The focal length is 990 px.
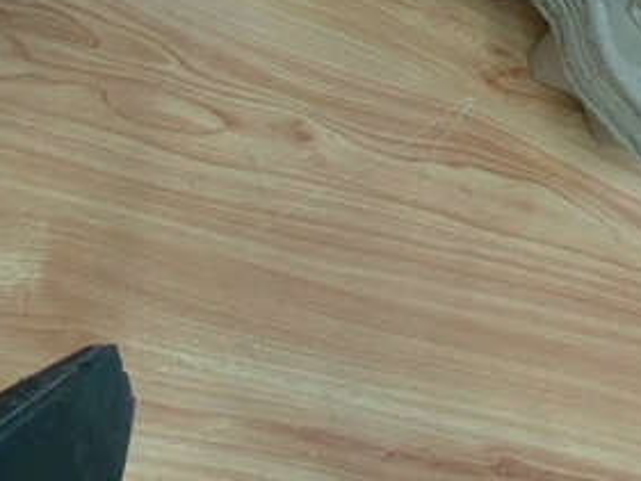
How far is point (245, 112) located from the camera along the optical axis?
1.206 feet

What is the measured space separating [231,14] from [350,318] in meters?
0.122

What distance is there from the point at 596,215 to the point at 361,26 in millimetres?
140

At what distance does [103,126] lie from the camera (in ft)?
1.127

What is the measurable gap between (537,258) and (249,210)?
134 mm

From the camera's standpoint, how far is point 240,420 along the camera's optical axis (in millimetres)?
352

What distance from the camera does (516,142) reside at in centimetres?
42.5

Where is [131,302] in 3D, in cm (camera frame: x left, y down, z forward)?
(6.3, 2.1, 34.0)

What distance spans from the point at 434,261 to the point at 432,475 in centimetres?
8.5

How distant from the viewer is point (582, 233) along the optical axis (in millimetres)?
435

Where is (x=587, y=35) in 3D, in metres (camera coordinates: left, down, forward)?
(-0.103, -0.079, 0.372)

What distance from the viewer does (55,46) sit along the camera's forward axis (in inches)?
13.35

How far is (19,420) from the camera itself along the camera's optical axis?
0.374 feet

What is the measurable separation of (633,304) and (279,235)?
0.180m

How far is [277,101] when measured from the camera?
374mm

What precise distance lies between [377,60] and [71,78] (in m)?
0.122

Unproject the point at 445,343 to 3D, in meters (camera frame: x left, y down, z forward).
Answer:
(-0.052, 0.042, 0.396)

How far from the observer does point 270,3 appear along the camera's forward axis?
378mm
